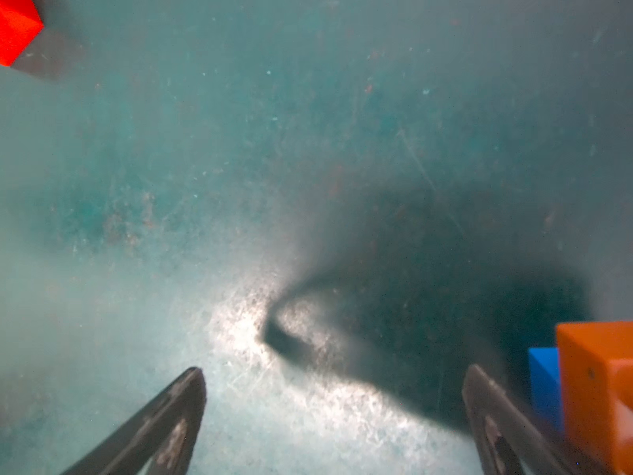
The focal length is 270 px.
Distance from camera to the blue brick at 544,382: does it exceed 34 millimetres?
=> Yes
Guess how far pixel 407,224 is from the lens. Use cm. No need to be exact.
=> ~10 centimetres
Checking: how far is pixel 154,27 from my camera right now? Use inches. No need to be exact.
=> ~5 inches
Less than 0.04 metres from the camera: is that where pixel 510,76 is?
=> No
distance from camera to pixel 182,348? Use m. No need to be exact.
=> ~0.13 metres
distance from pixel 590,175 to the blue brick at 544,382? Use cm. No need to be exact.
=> ~6 centimetres
